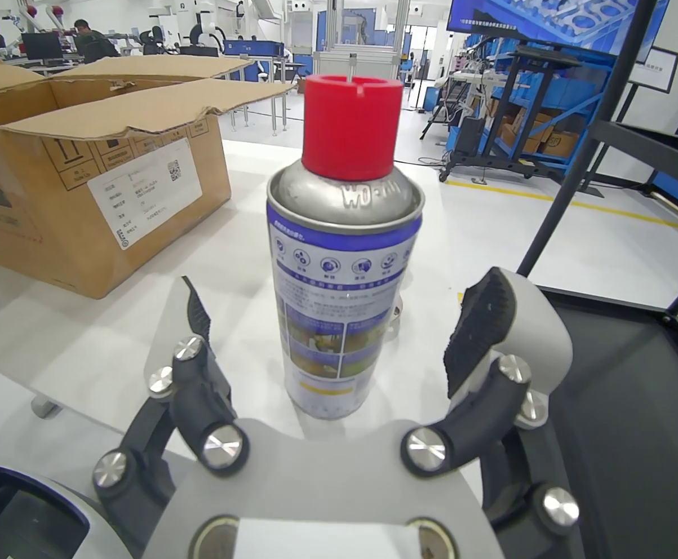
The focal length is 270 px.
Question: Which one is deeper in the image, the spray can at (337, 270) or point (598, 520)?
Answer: Point (598, 520), it's more distant.

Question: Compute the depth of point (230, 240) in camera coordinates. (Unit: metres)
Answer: Around 0.334 m.

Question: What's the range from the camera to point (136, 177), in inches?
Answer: Around 9.9 in.

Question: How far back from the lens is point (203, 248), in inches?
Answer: Around 12.6 in.

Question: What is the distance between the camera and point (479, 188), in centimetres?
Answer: It's 223.7 cm away.

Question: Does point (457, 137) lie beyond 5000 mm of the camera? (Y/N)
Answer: N.

